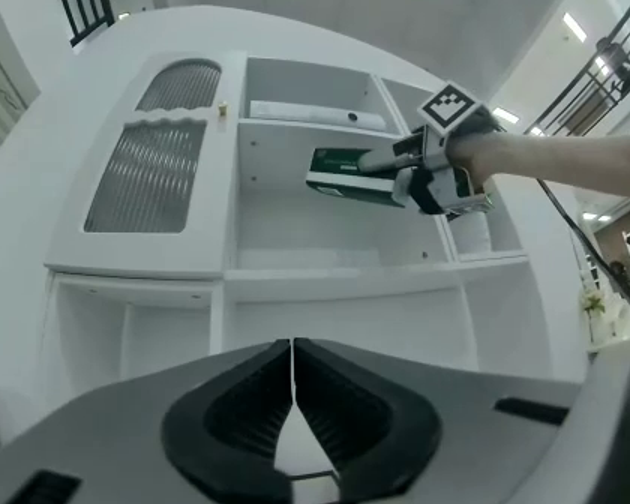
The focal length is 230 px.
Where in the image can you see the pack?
(348,168)

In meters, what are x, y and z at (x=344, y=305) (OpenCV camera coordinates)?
(0.073, 0.133, 0.565)

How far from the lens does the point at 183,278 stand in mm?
275

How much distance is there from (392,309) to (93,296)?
2.181 feet

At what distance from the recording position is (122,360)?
0.375 m

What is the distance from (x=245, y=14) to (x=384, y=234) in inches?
80.97

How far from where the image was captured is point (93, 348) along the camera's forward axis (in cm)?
29.0

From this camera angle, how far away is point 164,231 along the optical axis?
28.1cm

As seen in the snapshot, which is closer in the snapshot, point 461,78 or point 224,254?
point 224,254

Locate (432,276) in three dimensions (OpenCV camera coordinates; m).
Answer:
(0.230, 0.051, 0.426)

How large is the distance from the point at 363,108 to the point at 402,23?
430.6cm

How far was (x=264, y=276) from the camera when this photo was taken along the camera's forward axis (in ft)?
1.007

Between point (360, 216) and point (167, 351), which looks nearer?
point (167, 351)

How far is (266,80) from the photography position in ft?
1.824

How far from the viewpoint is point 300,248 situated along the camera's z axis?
0.589m

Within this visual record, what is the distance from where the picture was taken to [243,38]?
3.184 ft

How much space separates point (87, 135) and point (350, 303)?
108.4 cm

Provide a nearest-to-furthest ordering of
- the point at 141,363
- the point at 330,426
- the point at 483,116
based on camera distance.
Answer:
the point at 330,426 < the point at 483,116 < the point at 141,363
